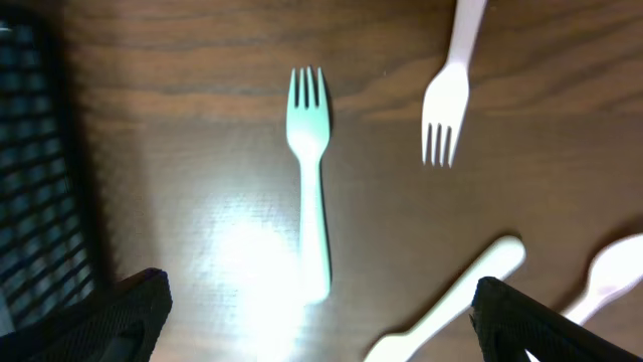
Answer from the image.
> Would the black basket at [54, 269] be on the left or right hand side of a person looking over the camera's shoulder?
left
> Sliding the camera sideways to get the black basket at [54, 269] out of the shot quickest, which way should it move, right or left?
right
